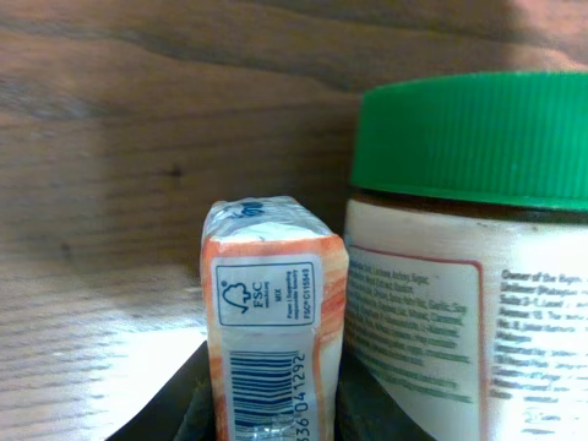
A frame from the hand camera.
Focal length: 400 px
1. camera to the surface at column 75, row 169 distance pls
It's roughly 4.1 in from the lens.
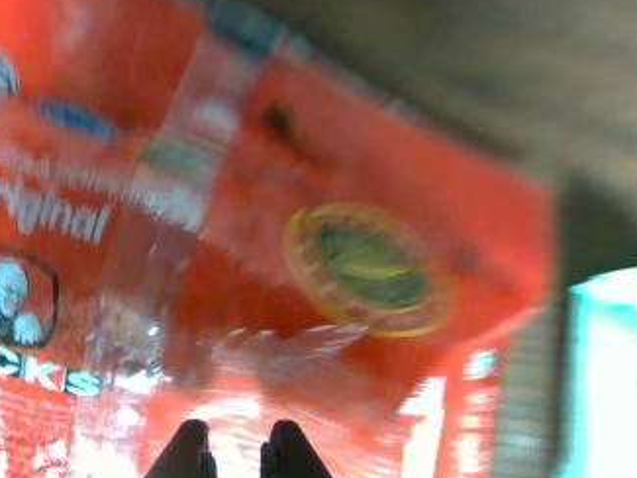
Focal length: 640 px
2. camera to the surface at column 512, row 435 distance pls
It's roughly 6.2 in from the lens.
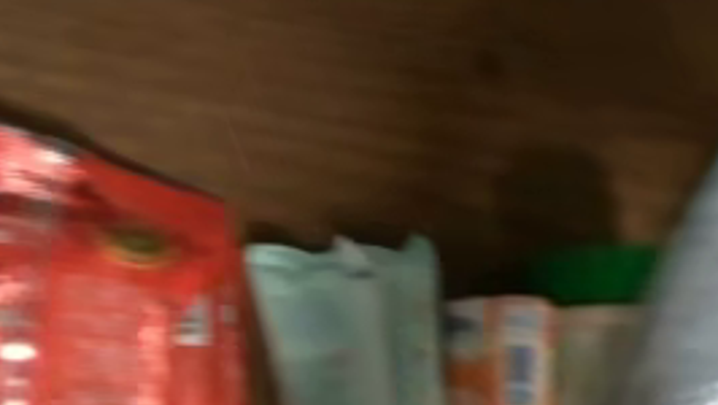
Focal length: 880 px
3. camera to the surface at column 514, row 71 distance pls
It's roughly 16.7 in from the lens.
